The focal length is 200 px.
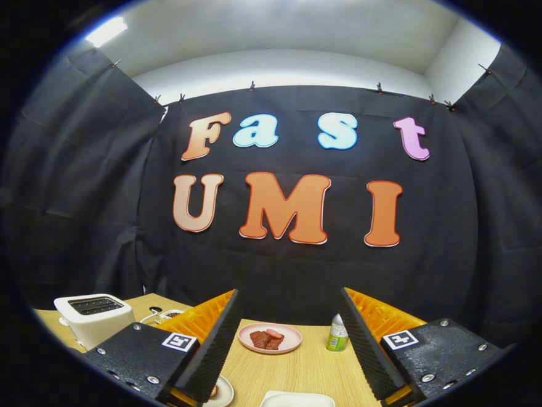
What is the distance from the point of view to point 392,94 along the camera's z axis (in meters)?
1.00

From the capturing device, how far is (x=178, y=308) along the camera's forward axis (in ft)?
2.23

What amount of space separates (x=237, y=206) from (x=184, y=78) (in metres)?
1.92

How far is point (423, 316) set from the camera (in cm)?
57.2

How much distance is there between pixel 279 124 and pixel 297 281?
892 mm

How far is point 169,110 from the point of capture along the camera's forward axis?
1.32 metres

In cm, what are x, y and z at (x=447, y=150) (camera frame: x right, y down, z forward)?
(98.4, -36.4, 77.8)

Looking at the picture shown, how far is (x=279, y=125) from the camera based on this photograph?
1.02 meters

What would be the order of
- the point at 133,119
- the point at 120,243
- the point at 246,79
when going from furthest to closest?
the point at 246,79 > the point at 133,119 > the point at 120,243

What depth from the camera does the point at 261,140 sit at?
100.4 centimetres

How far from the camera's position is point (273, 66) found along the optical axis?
56.49 inches

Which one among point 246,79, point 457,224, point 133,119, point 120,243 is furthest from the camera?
point 246,79

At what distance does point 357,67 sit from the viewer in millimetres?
1295

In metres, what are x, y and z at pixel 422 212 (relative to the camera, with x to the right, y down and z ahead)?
(0.678, 0.042, 0.723)

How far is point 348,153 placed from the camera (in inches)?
34.43

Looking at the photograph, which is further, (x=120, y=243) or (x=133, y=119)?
(x=133, y=119)

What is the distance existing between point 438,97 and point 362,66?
30.89 inches

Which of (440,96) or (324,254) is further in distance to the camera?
(440,96)

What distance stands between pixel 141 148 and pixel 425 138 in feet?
5.84

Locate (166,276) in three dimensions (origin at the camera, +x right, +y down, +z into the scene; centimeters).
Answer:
(-63.0, 48.3, 101.0)

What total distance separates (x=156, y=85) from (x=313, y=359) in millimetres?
2913

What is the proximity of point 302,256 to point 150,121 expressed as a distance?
4.811 feet

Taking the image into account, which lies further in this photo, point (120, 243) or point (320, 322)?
point (120, 243)
